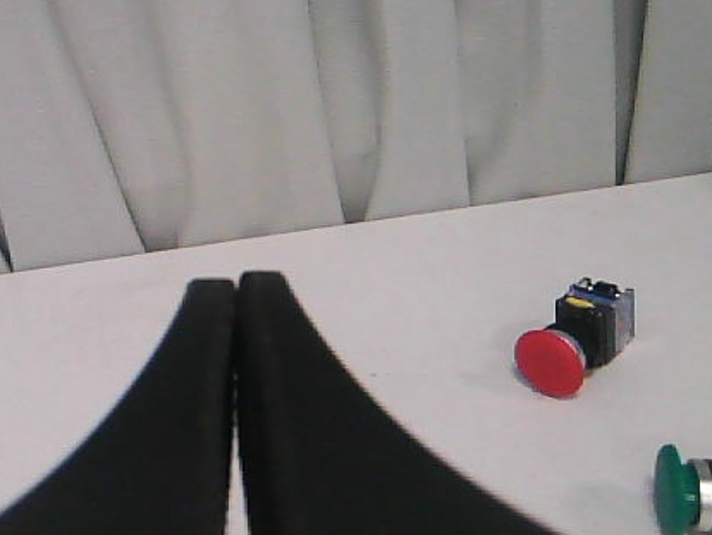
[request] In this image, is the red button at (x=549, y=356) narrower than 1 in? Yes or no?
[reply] no
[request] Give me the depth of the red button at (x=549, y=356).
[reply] 477 mm
